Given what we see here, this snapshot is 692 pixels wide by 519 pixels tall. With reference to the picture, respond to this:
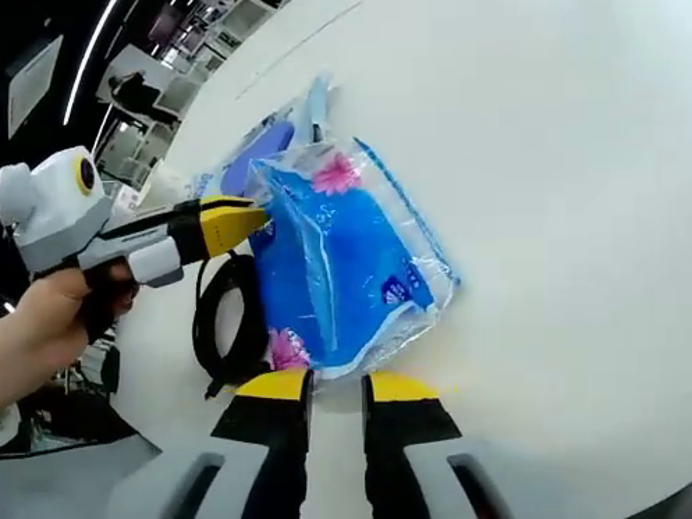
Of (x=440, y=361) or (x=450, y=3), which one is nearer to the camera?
(x=440, y=361)

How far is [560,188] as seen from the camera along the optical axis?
10.4 centimetres

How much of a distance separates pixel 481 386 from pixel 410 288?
0.052 meters

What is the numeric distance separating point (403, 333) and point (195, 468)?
9.4cm

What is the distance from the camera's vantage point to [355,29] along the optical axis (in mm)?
279

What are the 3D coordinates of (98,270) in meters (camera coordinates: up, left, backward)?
(-0.010, 0.156, -0.137)

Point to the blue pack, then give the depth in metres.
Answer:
(341, 272), 0.140 metres

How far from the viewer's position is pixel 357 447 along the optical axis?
0.123 metres

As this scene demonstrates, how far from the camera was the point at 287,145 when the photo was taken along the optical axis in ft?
0.816

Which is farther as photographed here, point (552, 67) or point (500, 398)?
point (552, 67)

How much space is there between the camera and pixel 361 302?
0.427 feet

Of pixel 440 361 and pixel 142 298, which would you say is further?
pixel 142 298

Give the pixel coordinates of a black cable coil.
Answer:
[223,320]

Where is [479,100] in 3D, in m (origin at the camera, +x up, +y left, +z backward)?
(0.093, -0.081, -0.144)

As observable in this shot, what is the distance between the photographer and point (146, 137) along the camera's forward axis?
10.483ft

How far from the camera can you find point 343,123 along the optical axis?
0.717 feet

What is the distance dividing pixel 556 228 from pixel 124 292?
0.266 m

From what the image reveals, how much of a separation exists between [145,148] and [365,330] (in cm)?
469.0

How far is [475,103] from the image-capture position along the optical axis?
0.145 meters
